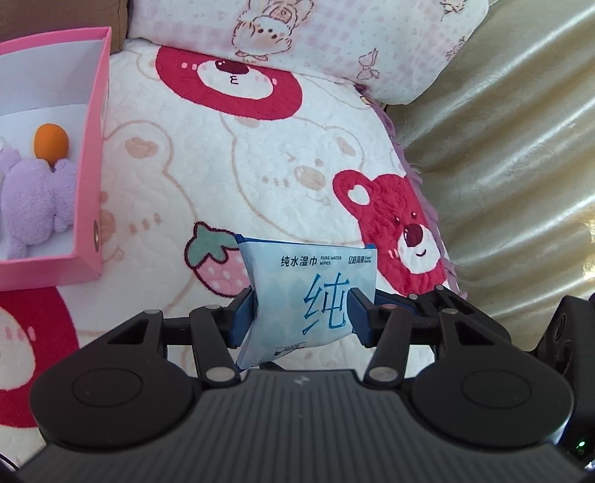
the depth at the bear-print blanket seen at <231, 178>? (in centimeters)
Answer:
29.5 centimeters
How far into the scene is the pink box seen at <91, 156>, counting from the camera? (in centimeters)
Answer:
15.6 centimeters
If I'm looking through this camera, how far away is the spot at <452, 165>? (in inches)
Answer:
26.8 inches
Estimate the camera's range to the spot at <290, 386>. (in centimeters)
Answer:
5.6 centimeters
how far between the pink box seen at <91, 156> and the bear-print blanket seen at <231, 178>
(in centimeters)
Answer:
15.9 centimeters
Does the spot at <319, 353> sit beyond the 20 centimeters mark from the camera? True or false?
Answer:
true
